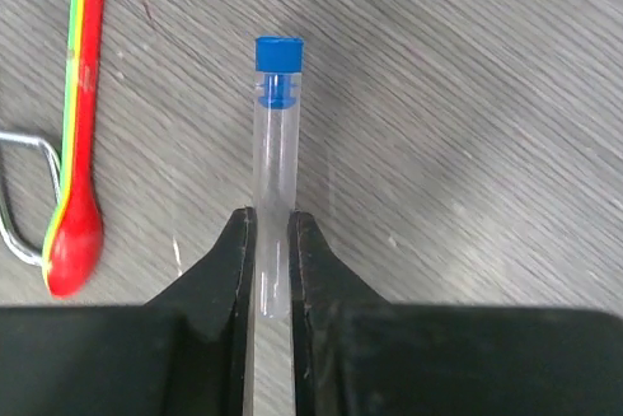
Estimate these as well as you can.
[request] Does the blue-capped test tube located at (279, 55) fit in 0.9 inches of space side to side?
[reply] Yes.
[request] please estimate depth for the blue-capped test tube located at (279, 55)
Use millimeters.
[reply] Around 132 millimeters.
